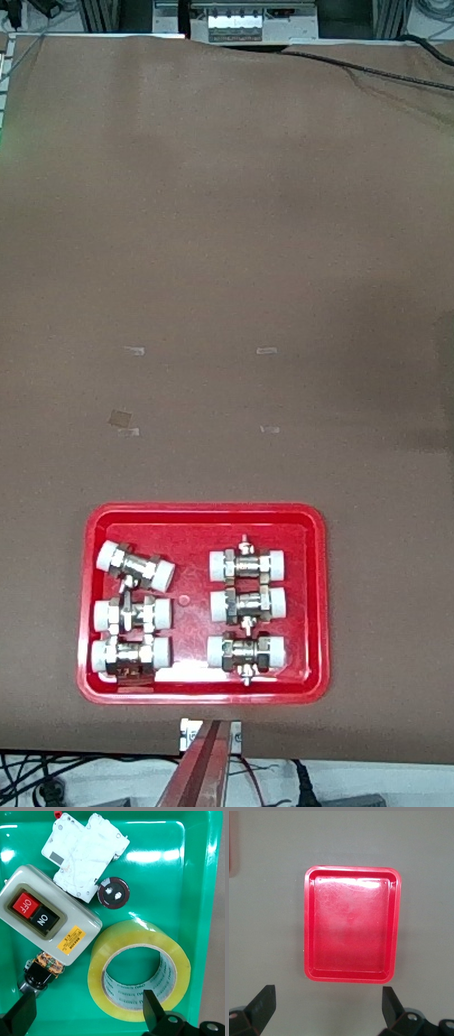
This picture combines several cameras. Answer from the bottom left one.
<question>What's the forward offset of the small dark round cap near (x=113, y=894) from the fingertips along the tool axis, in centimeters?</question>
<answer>1.4 centimeters</answer>
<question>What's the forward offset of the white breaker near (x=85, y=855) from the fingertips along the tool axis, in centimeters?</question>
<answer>2.3 centimeters</answer>
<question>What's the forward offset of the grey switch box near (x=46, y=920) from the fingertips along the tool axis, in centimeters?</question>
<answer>1.4 centimeters</answer>
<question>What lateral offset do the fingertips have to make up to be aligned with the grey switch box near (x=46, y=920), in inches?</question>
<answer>1.7 inches to the left</answer>
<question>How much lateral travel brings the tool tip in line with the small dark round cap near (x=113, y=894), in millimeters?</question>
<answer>21 millimeters to the right</answer>
